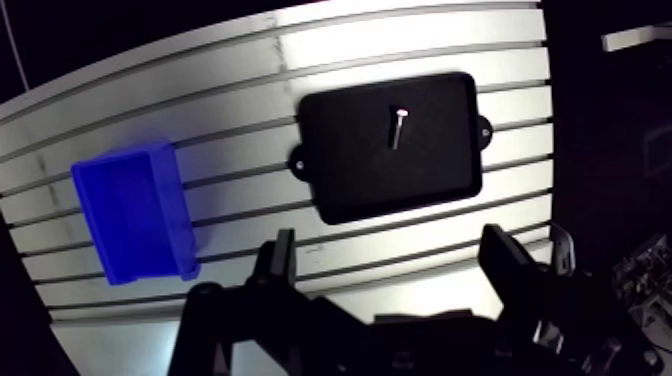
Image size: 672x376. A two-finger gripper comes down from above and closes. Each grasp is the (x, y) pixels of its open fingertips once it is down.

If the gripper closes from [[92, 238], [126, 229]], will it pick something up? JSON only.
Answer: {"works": true}

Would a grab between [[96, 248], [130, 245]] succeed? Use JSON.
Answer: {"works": true}

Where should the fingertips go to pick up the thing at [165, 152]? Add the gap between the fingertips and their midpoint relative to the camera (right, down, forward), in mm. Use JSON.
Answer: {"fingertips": [[156, 222], [197, 210]], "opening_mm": 54, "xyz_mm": [-159, 27, 399]}

